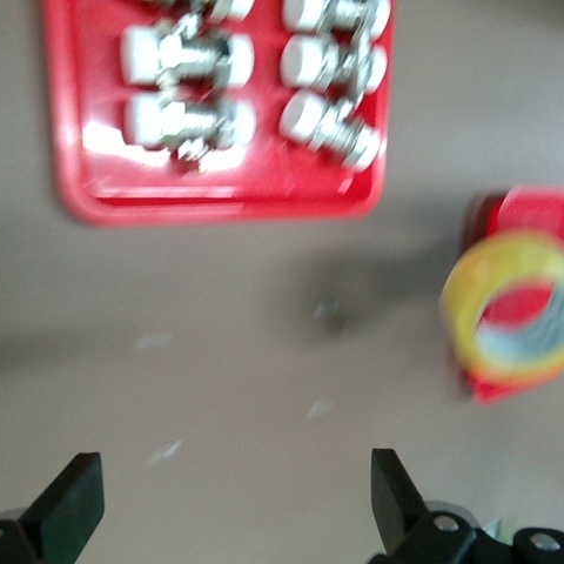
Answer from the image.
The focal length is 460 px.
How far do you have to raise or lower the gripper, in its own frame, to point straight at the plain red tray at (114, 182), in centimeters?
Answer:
Up: 13.3cm.
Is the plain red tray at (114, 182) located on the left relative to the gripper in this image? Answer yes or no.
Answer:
Yes.
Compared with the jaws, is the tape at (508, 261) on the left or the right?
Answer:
Right.
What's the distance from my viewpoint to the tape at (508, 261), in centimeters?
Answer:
41.7cm.
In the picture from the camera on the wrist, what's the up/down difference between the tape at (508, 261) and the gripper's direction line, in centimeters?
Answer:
Up: 6.3cm.
